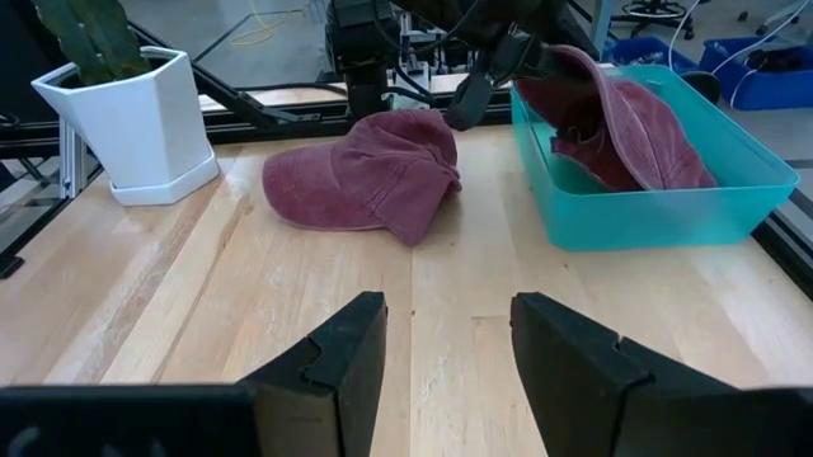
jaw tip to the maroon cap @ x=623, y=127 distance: 29.8 cm
